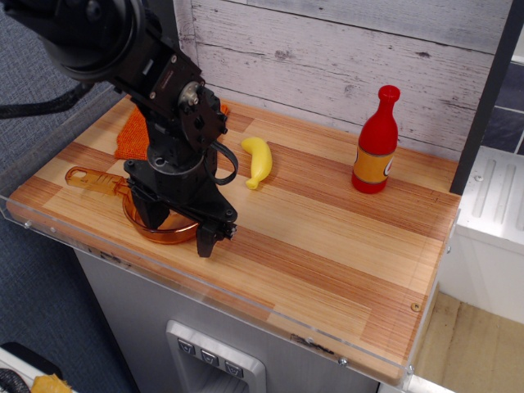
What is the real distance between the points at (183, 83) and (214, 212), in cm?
12.3
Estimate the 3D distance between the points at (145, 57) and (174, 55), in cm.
1.7
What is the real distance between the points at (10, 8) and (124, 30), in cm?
4.3
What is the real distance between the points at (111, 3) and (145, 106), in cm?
11.9
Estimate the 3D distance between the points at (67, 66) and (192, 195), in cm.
17.0
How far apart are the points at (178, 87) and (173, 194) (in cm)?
11.4
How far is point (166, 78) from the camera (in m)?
0.262
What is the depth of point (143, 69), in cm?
25.2
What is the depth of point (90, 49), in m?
0.211
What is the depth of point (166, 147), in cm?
32.7
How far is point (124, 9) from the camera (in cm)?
20.9
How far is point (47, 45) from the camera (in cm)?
22.4
